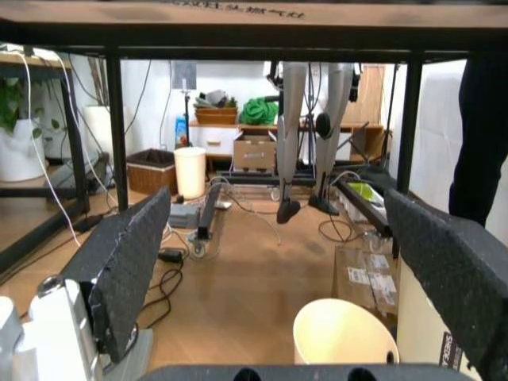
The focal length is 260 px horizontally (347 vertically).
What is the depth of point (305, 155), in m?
2.55
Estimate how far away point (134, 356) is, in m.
0.81
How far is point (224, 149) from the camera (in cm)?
242.1
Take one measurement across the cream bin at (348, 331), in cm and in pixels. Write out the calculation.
Actual size ≈ 22.4 cm
Edge pixels: (293, 331), (389, 331)
Size in the image = 389 - 293 = 96 px
